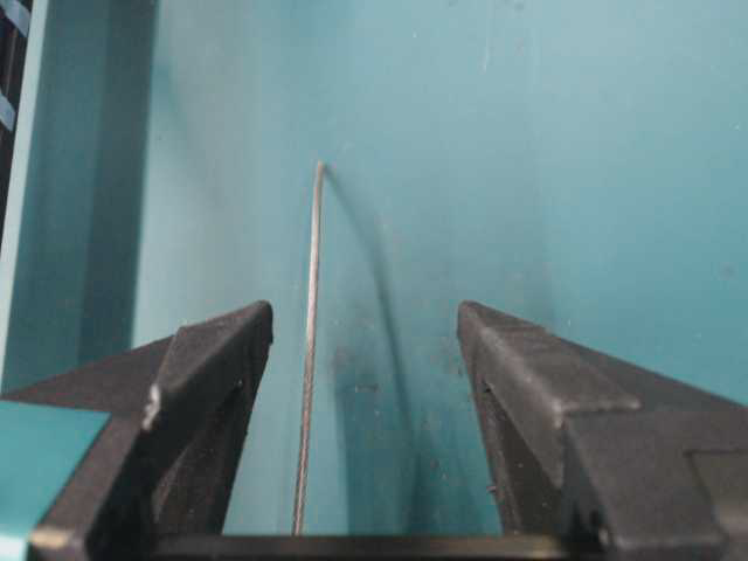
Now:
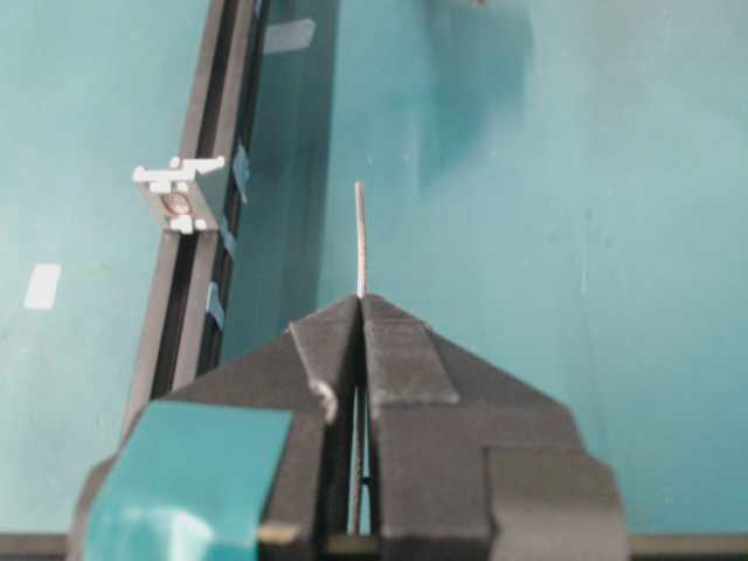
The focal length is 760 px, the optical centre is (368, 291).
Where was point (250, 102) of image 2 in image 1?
out of view
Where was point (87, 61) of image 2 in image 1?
out of view
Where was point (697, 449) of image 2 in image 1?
[602, 265]
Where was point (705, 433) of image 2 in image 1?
[613, 245]
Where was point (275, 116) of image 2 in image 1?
out of view
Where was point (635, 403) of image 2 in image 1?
[533, 213]
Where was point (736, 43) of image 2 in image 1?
out of view
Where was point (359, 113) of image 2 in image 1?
out of view
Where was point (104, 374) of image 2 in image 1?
out of view
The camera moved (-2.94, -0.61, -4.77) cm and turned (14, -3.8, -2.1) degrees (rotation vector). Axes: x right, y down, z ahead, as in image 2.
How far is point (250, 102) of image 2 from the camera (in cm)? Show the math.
In image 1: out of view, so can't triangulate
Estimated depth ~ 29.7 cm
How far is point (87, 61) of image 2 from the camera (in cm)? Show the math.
In image 1: out of view, so can't triangulate
Estimated depth ~ 35.8 cm
